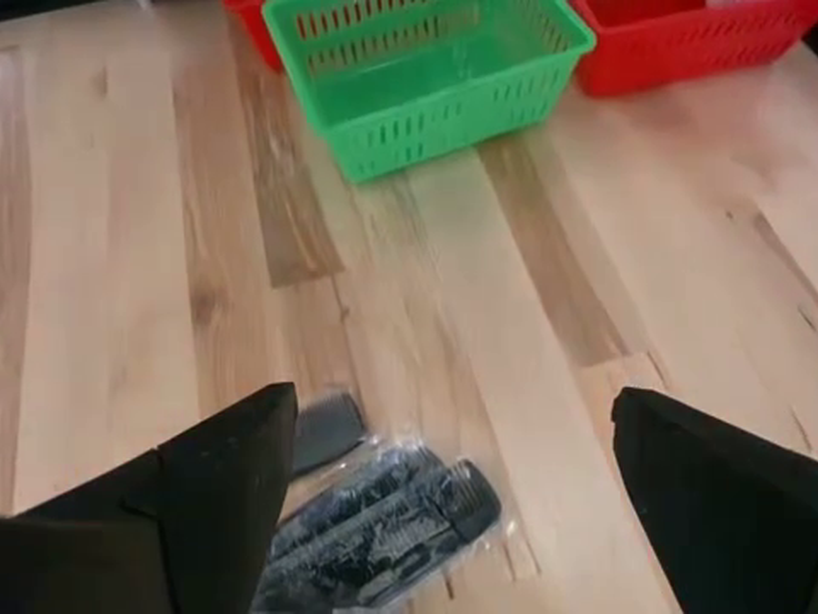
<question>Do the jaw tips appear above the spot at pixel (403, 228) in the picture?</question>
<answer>No.</answer>
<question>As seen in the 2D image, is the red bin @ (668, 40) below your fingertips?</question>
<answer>No.</answer>
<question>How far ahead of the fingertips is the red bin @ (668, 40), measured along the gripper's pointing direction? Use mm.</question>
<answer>Approx. 237 mm.</answer>
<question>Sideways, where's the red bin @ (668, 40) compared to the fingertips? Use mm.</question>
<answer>Right: 134 mm.</answer>
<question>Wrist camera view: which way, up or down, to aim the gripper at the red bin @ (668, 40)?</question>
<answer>Up.</answer>
